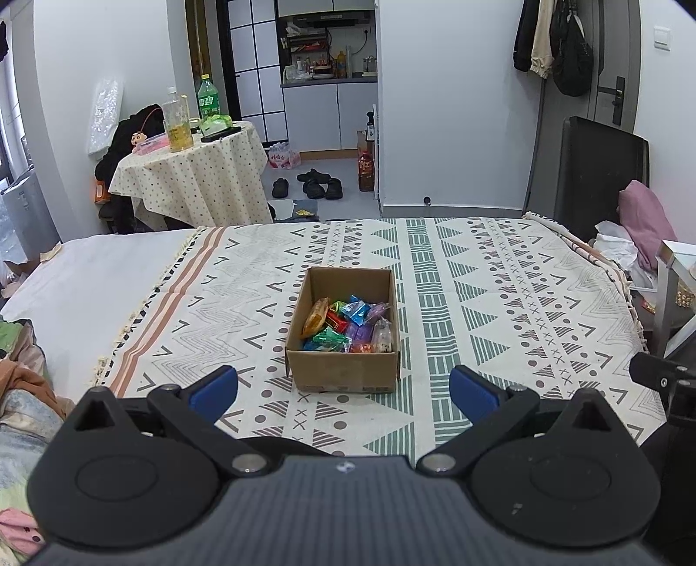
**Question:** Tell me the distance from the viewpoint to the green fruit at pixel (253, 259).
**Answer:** I can't see the green fruit here.

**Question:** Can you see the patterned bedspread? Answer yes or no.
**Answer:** Yes.

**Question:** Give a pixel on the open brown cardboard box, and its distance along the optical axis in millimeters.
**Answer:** (343, 370), 420 millimeters

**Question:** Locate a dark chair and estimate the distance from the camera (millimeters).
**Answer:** (600, 174), 699 millimeters

